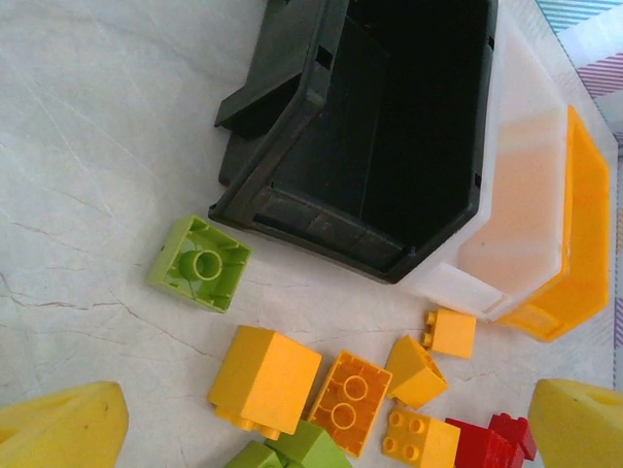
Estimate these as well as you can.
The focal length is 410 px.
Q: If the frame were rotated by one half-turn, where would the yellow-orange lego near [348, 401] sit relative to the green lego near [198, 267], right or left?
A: left
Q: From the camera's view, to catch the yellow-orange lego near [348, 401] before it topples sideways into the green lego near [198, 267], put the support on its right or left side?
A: left
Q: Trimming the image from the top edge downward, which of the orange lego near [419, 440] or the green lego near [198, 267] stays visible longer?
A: the orange lego
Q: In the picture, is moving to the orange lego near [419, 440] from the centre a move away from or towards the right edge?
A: towards
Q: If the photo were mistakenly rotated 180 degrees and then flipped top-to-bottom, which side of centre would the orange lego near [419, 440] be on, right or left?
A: left
